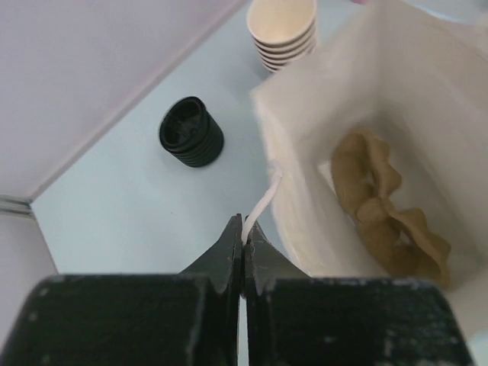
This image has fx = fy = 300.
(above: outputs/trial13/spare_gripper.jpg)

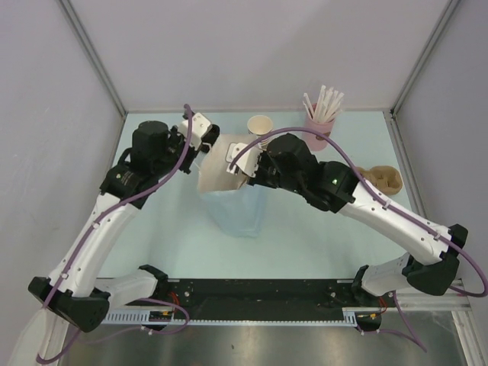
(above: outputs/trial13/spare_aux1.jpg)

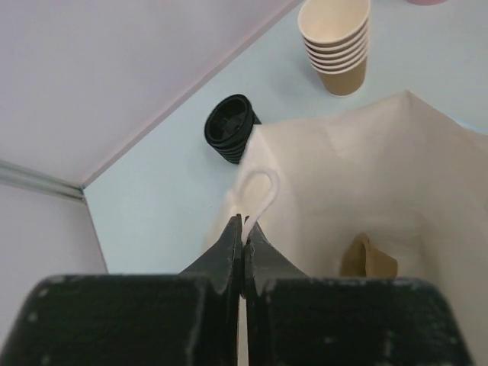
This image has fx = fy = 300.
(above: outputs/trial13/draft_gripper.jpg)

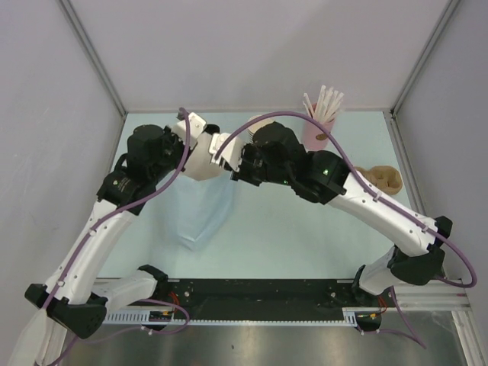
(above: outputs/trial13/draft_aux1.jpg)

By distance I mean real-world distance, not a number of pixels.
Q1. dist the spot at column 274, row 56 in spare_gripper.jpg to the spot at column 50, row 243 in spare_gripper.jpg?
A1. approx 554mm

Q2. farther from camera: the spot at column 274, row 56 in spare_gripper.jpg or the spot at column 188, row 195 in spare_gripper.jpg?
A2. The spot at column 188, row 195 in spare_gripper.jpg is the farther one.

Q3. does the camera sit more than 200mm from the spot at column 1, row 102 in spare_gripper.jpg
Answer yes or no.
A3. Yes

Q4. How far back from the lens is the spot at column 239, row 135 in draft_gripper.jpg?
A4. It's roughly 448mm from the lens.

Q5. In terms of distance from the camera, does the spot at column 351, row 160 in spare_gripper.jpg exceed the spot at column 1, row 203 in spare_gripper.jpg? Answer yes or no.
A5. No

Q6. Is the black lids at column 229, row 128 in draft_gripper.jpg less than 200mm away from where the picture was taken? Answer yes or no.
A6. No

